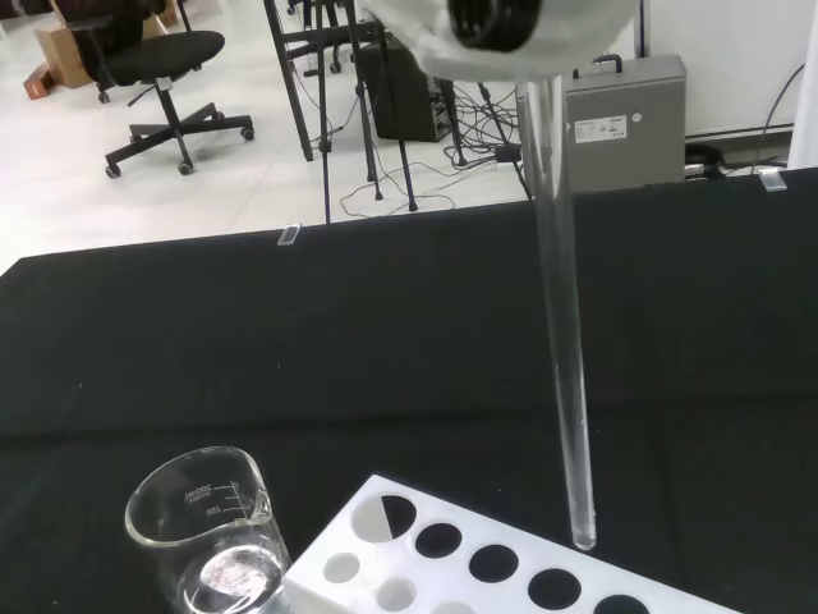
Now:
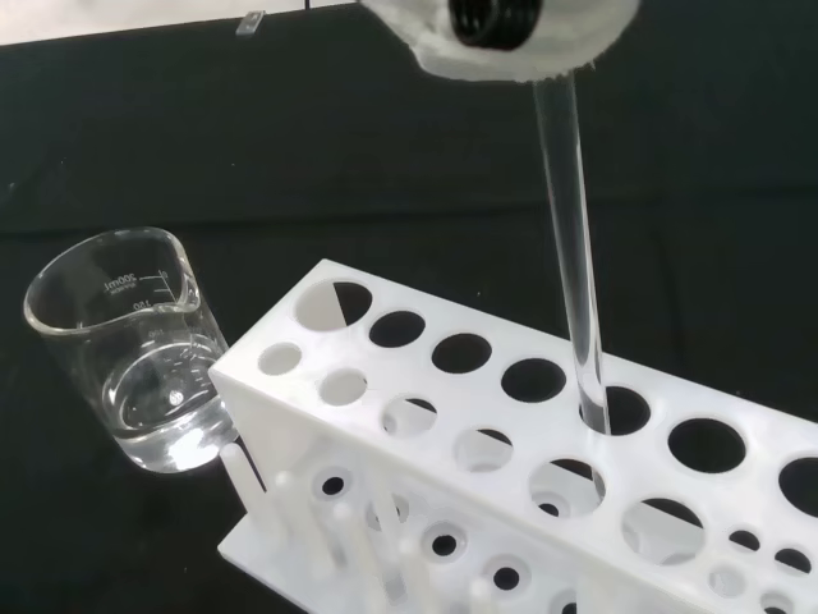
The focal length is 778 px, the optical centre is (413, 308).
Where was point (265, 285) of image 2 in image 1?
[310, 483]
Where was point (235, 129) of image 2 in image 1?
[279, 334]
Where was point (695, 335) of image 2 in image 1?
[690, 534]
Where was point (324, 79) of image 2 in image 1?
[355, 288]
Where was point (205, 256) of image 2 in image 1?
[256, 455]
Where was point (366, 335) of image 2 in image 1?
[413, 546]
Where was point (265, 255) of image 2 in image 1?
[309, 453]
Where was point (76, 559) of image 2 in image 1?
out of view
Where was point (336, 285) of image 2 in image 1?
[384, 498]
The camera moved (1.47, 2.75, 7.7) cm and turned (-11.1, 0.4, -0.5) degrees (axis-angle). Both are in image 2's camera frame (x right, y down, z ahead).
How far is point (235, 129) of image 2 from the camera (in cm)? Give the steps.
In image 1: (279, 334)
Lens distortion: small
Corrected for the turn = (279, 334) rotated by (11.1, -0.4, 0.5) degrees = (272, 181)
Disparity in y = 181 - 129 = 52 px
Pixels from centre = 181 - 308 = -127 px
Depth = (focal length × move down - pixels from centre × move ahead) / disparity = (778 × 2.75 - (-127) × 7.7) / 52 = (2139.5 - (-977.9)) / 52 = 3117.4 / 52 = 60.0 cm
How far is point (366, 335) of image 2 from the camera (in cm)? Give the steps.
In image 1: (413, 546)
Lens distortion: small
Corrected for the turn = (413, 546) rotated by (11.1, -0.4, 0.5) degrees = (406, 389)
Disparity in y = 389 - 335 = 54 px
Pixels from centre = 389 - 308 = 81 px
Depth = (focal length × move down - pixels from centre × move ahead) / disparity = (778 × 2.75 - 81 × 7.7) / 54 = (2139.5 - 623.7) / 54 = 1515.8 / 54 = 28.1 cm
